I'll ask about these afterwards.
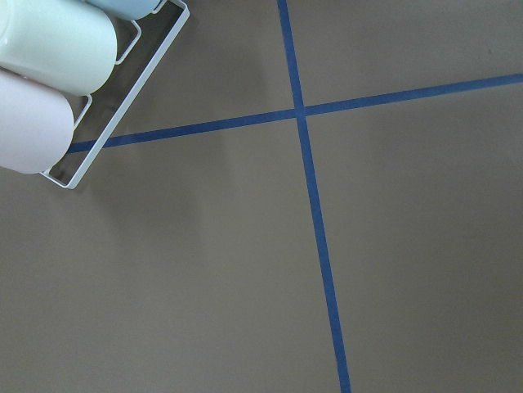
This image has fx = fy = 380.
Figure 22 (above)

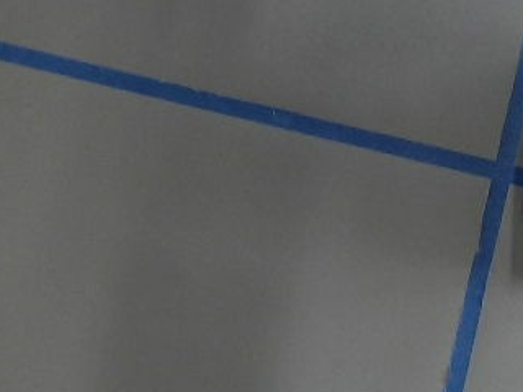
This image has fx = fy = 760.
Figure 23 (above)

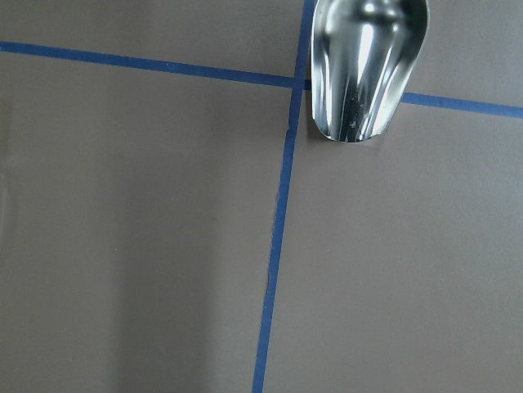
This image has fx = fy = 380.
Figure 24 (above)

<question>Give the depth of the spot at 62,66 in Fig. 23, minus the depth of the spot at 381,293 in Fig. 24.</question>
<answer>5.6 cm</answer>
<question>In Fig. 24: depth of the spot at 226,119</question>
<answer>Approx. 35.9 cm</answer>
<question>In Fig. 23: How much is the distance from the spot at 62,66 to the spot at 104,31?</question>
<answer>Approx. 2.9 cm</answer>
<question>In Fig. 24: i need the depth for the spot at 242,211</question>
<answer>Approx. 36.0 cm</answer>
